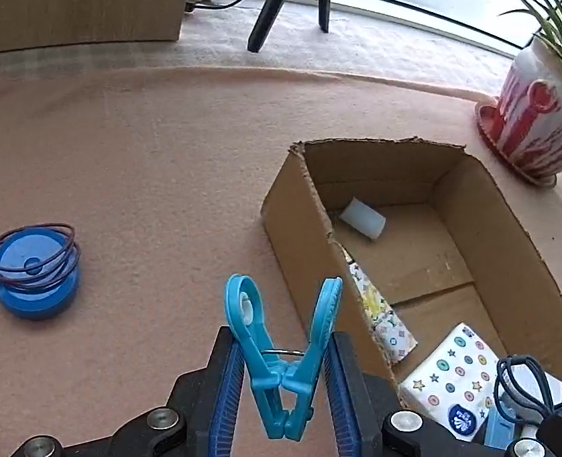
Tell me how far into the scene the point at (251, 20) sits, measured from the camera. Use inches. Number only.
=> 17.1
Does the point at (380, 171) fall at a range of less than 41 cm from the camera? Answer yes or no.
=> Yes.
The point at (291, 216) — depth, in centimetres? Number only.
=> 22.6
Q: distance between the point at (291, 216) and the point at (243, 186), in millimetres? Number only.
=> 65
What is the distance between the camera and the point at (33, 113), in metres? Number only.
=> 0.251
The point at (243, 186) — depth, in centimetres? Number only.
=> 27.9
